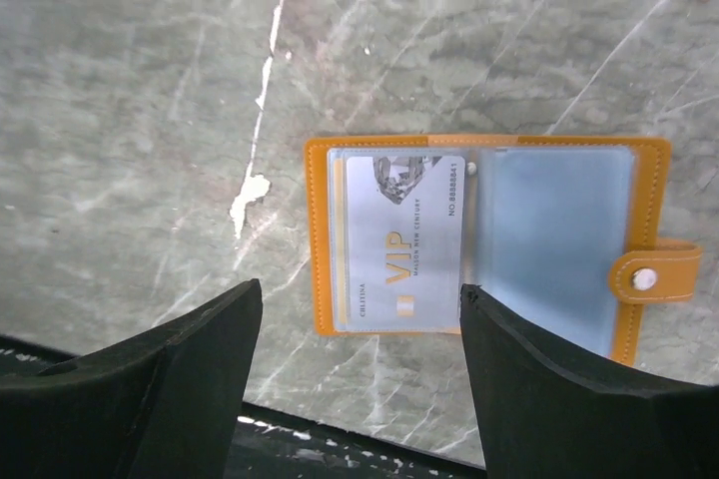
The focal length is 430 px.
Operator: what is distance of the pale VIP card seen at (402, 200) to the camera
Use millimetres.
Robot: 203 mm.
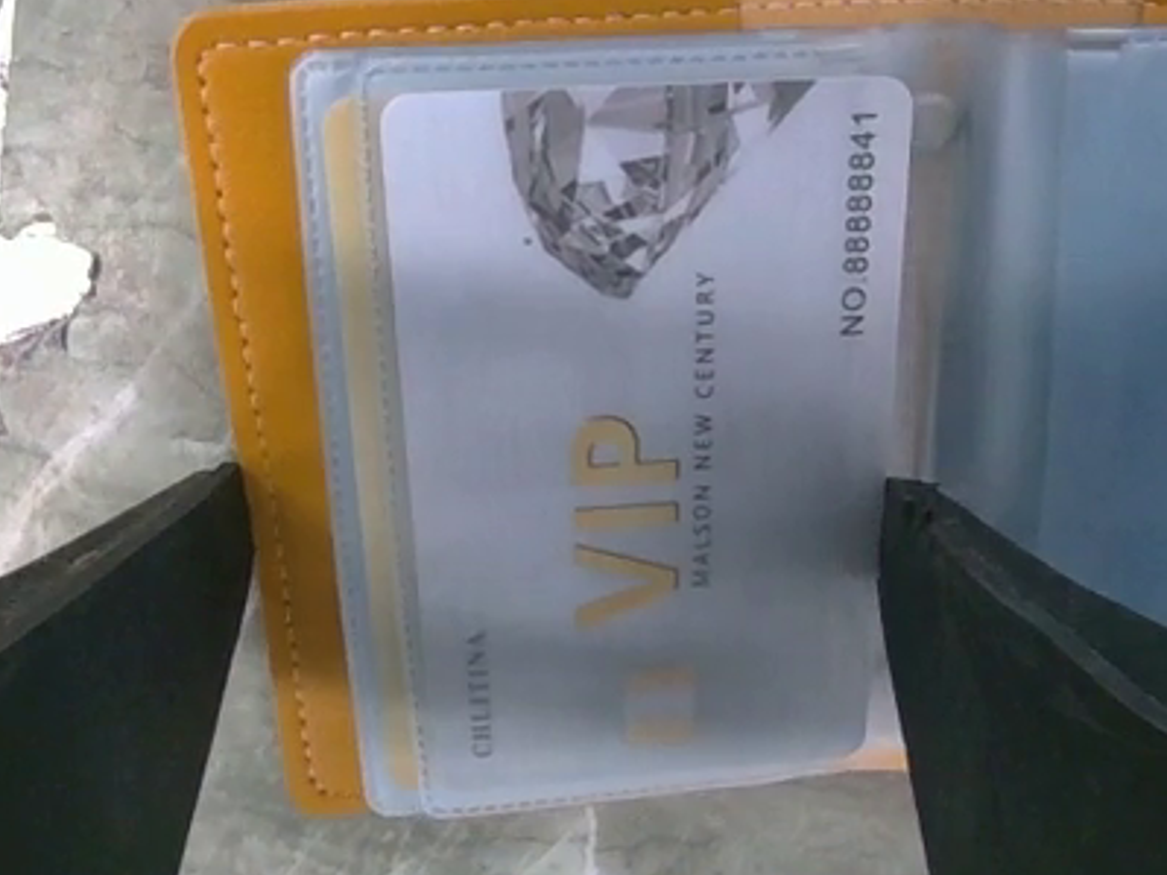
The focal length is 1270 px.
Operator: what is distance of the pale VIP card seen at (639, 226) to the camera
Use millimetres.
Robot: 127 mm.
